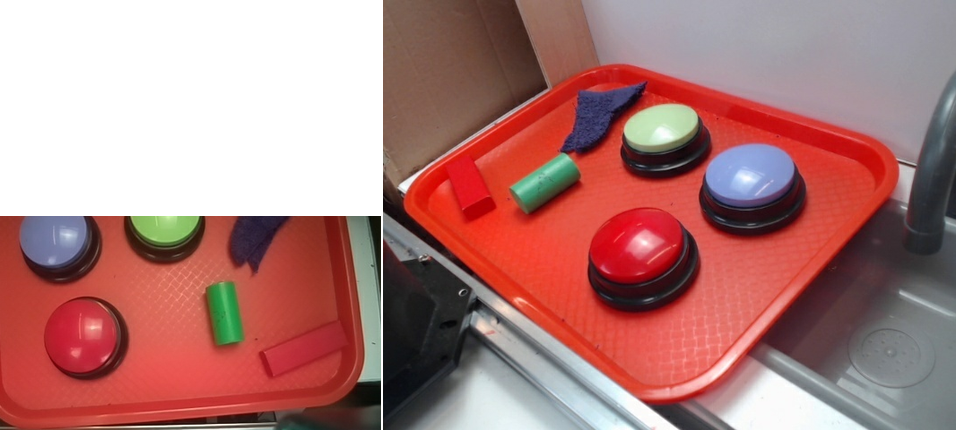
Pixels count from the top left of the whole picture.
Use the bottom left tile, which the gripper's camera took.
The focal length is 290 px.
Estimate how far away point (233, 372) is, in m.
0.31
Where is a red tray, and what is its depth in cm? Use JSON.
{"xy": [165, 404], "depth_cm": 30.2}
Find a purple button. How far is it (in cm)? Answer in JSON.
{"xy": [55, 234], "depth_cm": 28.0}
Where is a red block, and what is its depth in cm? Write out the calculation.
Position in the image: (302, 350)
Edges: (299, 336), (309, 362)
Apparent size = √((309 - 299)² + (362 - 336)²) = 28 px
True size ≈ 3.0 cm
Distance = focal length · true size / apparent size = 290 · 3.0 / 28 = 31.1 cm
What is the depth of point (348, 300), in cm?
30.8
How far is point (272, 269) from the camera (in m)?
0.32
